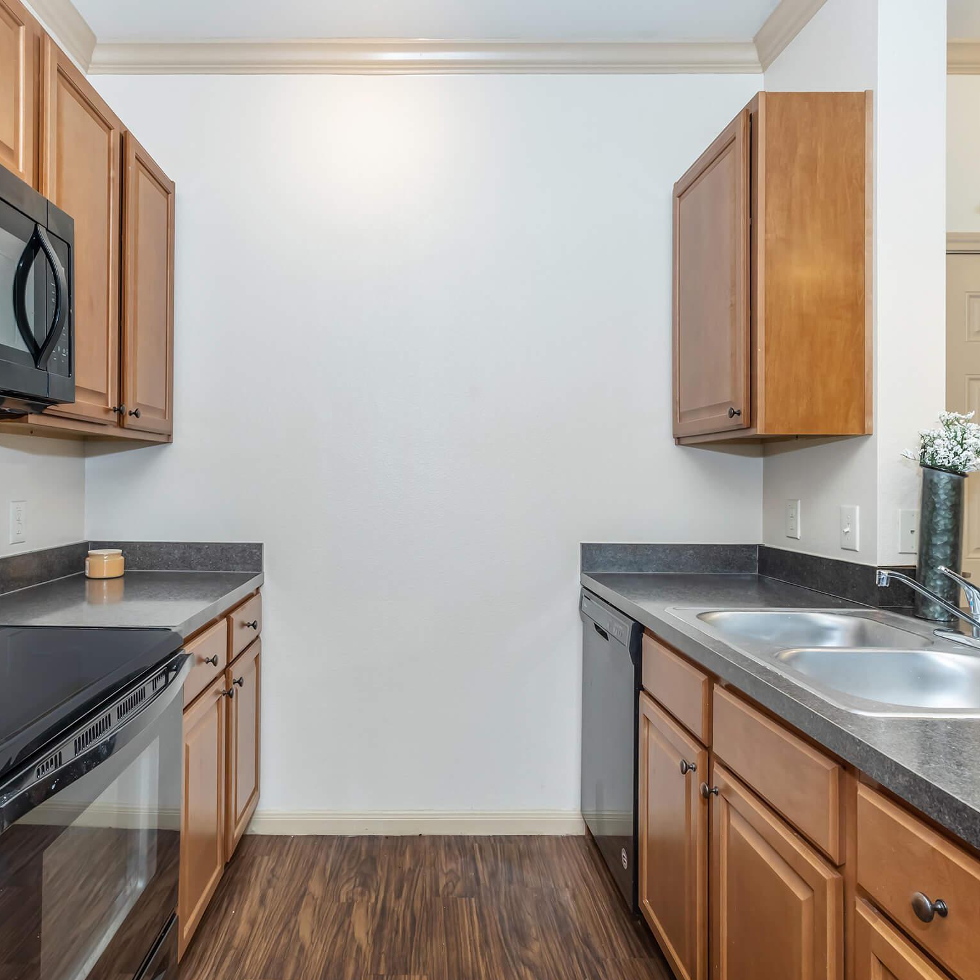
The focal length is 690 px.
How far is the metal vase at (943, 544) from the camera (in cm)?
158.5
